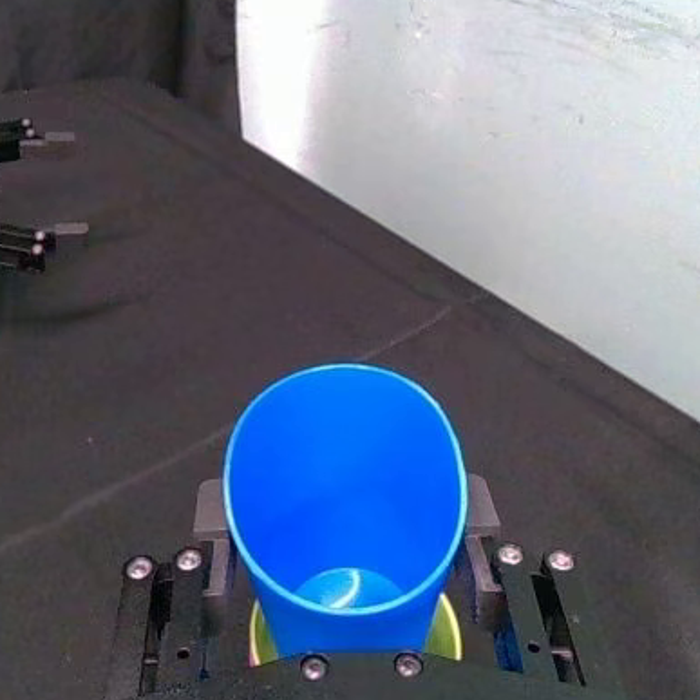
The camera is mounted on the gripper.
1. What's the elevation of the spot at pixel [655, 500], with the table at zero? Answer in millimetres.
0 millimetres
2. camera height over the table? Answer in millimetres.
300 millimetres
